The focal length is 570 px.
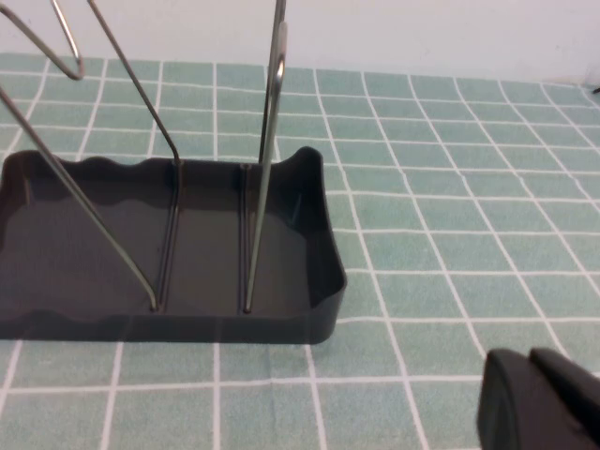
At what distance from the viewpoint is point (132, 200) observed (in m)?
0.39

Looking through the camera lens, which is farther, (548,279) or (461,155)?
(461,155)

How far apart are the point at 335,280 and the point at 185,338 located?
9.1cm

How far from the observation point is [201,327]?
0.30m

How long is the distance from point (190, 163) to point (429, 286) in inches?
7.16

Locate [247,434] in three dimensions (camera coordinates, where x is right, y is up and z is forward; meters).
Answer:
(-0.024, -0.093, 0.271)

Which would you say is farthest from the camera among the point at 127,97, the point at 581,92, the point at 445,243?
the point at 581,92

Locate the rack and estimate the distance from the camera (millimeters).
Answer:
(169, 245), 360 millimeters

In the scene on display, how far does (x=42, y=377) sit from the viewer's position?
0.28 metres

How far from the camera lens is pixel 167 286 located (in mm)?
333

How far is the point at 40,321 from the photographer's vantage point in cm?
28.5

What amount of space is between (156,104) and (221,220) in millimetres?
156

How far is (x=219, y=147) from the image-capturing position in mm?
450

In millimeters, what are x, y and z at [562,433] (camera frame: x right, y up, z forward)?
(39, -29, 84)

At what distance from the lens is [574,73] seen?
0.64 metres

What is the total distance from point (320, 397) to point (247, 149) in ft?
0.75

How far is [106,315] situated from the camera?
0.949ft

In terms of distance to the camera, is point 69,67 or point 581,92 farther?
point 581,92
